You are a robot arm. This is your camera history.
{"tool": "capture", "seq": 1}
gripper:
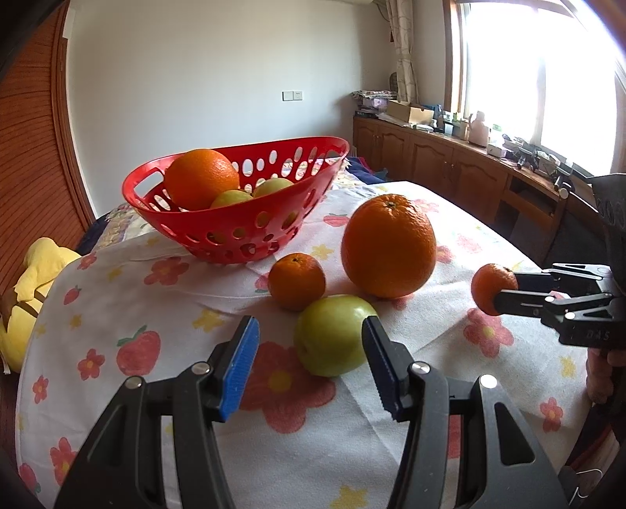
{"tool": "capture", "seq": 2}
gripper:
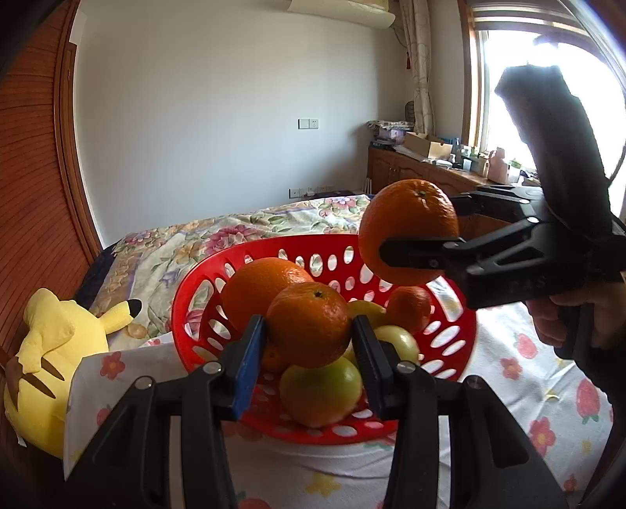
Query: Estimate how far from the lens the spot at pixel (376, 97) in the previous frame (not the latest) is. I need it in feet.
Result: Roughly 5.3 feet from the viewpoint.
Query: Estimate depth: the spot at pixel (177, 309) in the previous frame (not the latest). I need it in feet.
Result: It's 0.6 feet away.
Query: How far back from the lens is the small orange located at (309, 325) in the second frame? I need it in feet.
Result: Approximately 0.3 feet.
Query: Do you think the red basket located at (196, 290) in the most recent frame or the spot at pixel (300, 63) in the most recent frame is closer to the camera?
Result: The red basket located at (196, 290) in the most recent frame is closer.
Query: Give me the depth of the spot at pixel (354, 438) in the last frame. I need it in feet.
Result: Estimated at 0.3 feet.
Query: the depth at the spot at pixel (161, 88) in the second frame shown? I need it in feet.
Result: 3.7 feet.
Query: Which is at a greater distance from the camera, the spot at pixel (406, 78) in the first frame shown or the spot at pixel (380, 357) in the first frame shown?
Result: The more distant is the spot at pixel (406, 78) in the first frame shown.
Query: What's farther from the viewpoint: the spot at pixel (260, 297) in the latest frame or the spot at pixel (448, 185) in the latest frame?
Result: The spot at pixel (448, 185) in the latest frame is further.
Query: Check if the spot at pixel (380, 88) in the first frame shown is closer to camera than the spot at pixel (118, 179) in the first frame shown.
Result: no
